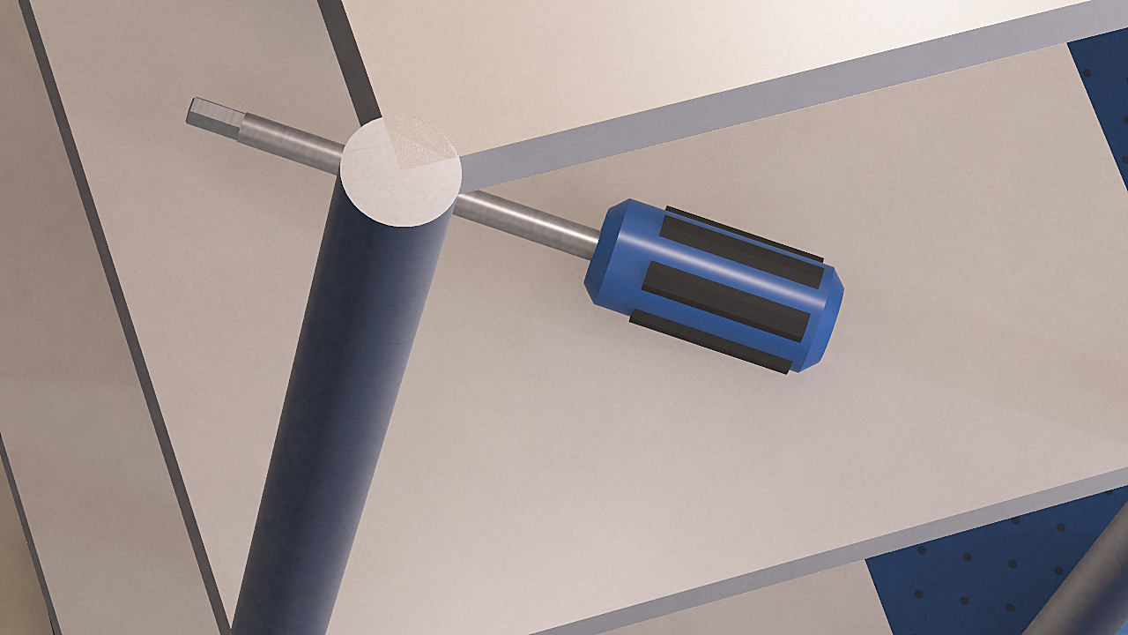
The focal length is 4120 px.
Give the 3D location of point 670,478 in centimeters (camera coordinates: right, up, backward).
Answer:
(1.9, -2.9, -75.0)

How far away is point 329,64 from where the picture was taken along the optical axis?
772mm

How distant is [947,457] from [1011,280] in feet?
0.127

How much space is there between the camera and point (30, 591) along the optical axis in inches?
47.14

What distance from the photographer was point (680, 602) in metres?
0.748

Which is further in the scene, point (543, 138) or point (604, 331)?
point (604, 331)

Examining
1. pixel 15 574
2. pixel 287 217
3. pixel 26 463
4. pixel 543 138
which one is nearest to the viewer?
pixel 543 138

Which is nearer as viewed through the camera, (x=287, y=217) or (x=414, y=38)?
(x=414, y=38)

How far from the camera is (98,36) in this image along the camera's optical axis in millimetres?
767

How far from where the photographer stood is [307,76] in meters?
0.770

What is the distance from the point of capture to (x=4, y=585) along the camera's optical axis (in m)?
1.197

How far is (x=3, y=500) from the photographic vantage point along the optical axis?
3.959ft

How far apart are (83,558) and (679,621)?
0.142 meters

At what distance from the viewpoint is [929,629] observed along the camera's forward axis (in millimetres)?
1248

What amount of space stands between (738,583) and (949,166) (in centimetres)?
9.4

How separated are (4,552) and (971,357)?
0.498 metres

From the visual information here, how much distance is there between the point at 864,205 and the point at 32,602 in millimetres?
480

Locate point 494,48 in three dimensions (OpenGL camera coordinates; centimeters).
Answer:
(-0.9, 3.4, -52.4)

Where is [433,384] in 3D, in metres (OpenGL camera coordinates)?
(-0.024, -0.012, -0.750)

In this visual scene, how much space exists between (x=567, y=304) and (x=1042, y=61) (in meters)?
0.109

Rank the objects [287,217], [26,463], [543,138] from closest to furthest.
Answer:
[543,138] → [287,217] → [26,463]

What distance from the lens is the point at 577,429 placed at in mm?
751

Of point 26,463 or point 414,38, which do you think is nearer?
point 414,38
